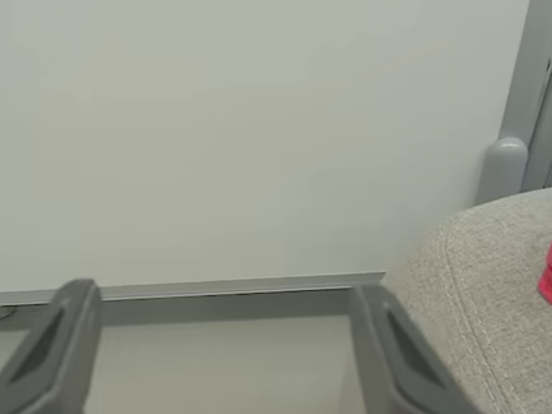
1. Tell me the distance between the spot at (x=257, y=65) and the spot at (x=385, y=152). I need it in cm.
15.3
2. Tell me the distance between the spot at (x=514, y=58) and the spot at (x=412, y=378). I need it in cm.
55.2
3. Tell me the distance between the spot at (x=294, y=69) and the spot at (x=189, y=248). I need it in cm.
21.9
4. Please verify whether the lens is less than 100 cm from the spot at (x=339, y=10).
yep
